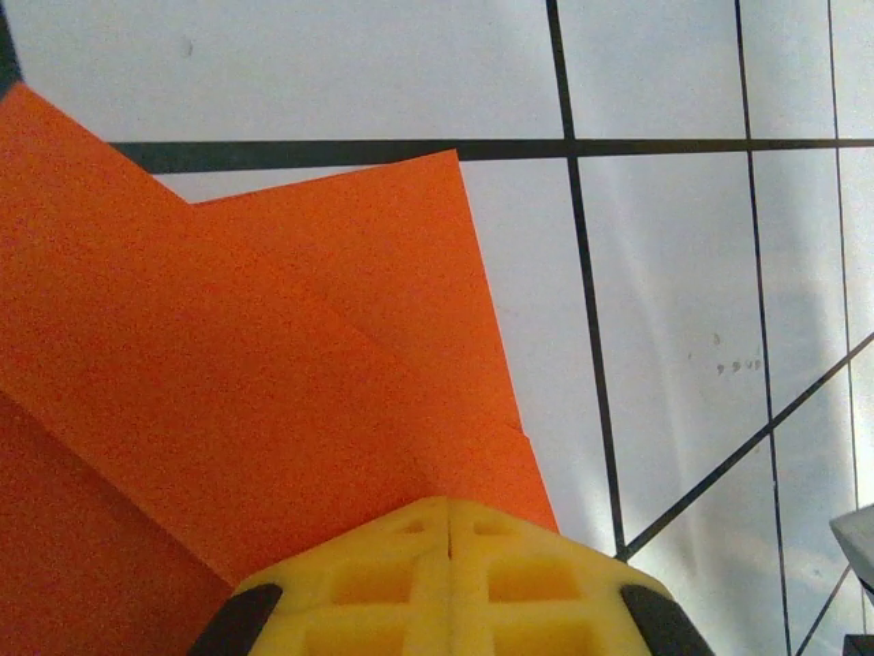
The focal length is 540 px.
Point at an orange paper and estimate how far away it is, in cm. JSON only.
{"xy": [165, 342], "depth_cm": 6.3}
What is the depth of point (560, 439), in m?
0.119
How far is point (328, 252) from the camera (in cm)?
8.2
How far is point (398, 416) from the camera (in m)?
0.084
